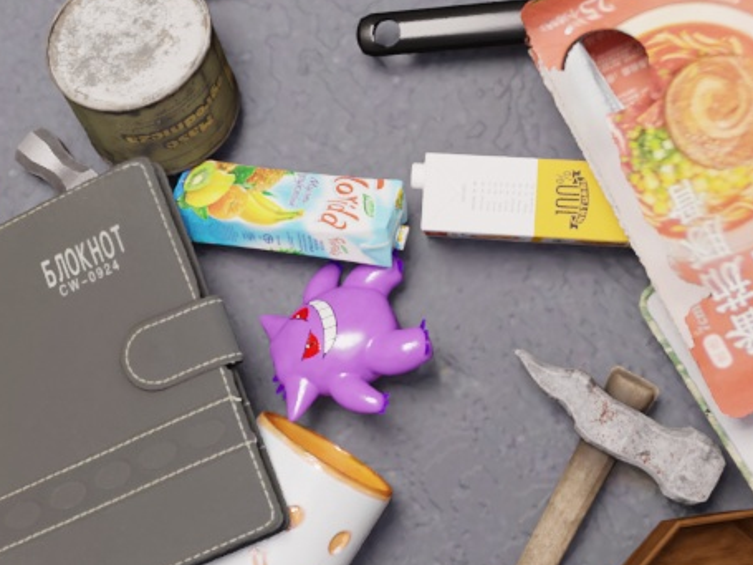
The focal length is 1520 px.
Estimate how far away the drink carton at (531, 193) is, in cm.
81.2
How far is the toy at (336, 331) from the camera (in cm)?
82.0
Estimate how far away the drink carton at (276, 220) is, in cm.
82.3
